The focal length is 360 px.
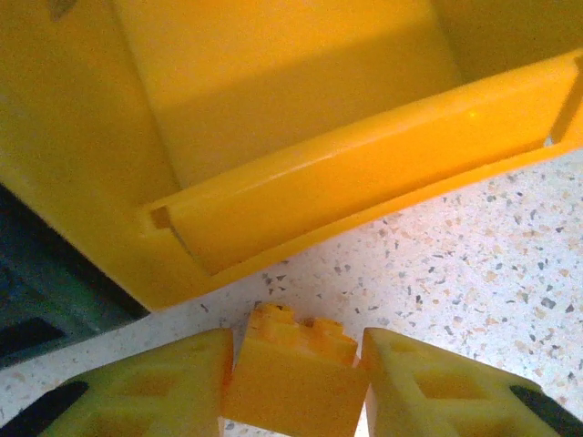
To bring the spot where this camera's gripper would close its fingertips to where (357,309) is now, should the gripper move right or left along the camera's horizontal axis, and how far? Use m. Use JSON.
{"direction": "right", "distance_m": 0.020}

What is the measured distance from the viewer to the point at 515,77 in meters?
0.07

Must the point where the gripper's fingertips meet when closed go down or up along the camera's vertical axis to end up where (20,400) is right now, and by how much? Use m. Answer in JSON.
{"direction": "down", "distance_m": 0.021}

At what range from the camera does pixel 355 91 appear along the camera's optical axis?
11.3 cm

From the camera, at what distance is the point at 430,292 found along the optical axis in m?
0.12

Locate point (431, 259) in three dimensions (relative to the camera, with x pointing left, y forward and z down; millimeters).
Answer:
(-46, 117, 14)

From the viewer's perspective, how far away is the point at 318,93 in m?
0.11

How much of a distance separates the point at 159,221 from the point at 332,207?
34 millimetres

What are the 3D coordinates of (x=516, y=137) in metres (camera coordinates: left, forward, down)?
(-0.051, 0.079, -0.018)

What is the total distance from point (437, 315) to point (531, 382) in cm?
5.3

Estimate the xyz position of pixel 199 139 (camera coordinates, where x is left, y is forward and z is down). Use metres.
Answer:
(0.028, 0.109, -0.024)

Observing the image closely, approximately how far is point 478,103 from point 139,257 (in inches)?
2.80

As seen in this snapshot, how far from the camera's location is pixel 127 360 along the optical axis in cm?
7.1

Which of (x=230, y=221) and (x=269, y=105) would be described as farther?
(x=269, y=105)

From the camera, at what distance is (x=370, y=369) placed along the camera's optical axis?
0.08 meters

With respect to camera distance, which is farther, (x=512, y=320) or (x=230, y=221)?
(x=512, y=320)

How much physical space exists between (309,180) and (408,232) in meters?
0.06

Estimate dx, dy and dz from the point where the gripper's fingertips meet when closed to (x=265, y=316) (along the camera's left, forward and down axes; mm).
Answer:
(8, 4, -7)

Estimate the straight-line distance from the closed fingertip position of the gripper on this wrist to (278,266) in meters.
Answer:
0.03

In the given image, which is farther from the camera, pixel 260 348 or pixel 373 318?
pixel 373 318

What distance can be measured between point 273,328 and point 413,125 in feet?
0.19

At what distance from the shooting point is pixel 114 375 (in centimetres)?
6.6

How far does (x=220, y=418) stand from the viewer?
82mm

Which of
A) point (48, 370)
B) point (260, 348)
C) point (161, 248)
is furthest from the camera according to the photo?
point (48, 370)

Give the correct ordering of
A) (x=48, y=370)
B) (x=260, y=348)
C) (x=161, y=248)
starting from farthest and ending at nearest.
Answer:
(x=48, y=370) > (x=260, y=348) > (x=161, y=248)

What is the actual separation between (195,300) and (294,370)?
0.140 feet

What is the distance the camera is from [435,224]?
11.7 cm
